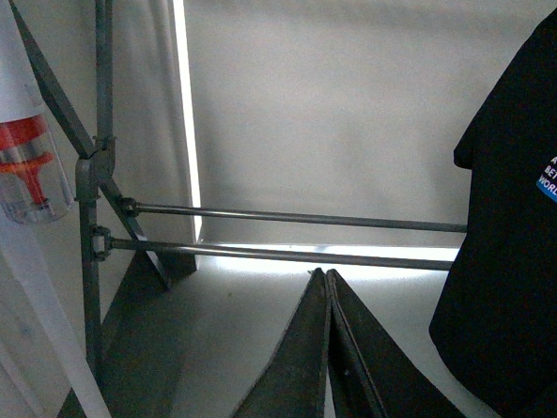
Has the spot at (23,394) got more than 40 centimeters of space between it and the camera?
Yep

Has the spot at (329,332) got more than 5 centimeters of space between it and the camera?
Yep

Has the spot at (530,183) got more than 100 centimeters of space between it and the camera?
Nope

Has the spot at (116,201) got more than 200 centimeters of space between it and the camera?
Nope

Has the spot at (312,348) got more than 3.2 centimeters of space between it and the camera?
Yep

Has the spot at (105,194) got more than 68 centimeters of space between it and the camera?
Yep

